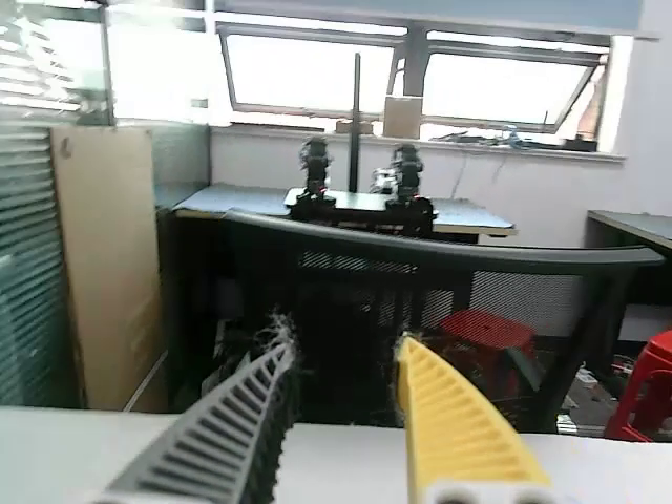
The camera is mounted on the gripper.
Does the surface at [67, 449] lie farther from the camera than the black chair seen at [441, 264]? no
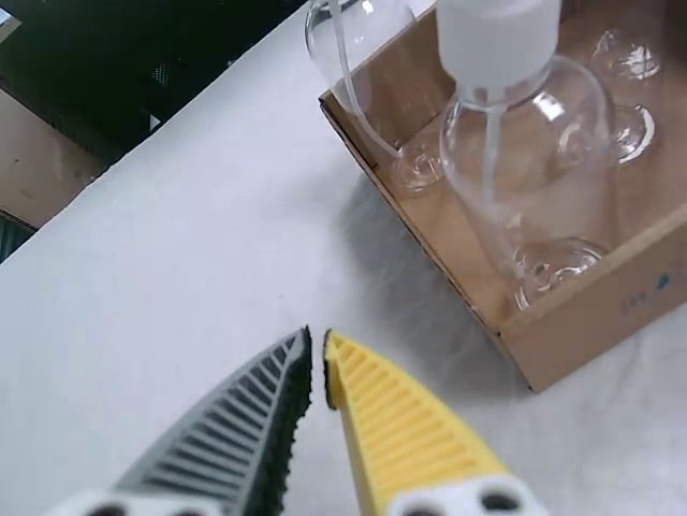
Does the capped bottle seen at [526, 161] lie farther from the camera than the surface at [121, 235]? no
